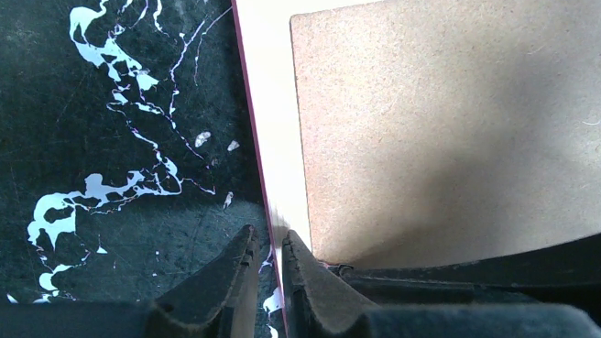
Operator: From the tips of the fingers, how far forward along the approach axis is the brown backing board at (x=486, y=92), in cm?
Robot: 3.9 cm
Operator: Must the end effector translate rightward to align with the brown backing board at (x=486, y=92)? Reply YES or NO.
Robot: YES
